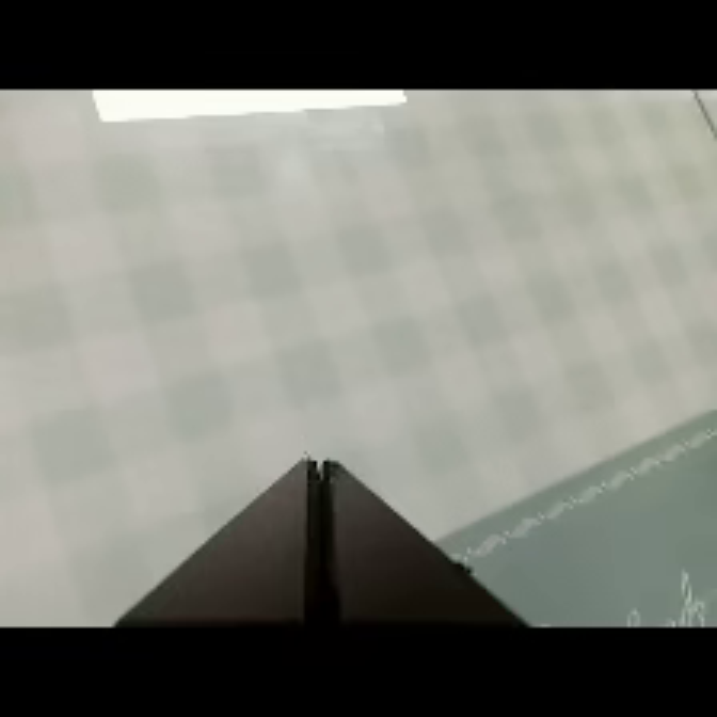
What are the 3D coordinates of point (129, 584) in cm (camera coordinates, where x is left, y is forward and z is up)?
(11.0, 41.5, -11.5)

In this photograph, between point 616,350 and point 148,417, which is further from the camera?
point 616,350

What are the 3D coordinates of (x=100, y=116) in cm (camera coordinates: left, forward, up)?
(14.4, 47.6, 15.8)

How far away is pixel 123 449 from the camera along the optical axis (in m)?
0.427

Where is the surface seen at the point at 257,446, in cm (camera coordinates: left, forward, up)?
(4.6, 46.3, -4.5)

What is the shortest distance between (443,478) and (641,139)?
402 mm

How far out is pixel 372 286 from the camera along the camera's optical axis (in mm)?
533

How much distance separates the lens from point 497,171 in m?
0.615

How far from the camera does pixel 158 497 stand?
429mm

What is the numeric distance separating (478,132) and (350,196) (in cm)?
14.4

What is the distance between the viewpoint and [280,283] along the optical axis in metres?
0.502

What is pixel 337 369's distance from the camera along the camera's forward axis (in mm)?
503

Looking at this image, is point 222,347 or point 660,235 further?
point 660,235

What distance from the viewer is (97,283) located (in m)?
0.442

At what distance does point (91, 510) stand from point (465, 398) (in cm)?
26.5

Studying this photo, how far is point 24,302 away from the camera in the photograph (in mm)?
420

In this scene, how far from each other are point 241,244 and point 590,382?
29.1 centimetres

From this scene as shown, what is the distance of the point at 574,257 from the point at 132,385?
1.237ft

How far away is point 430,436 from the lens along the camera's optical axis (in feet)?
1.716

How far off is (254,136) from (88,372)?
0.670 ft

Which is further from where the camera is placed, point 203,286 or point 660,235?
point 660,235
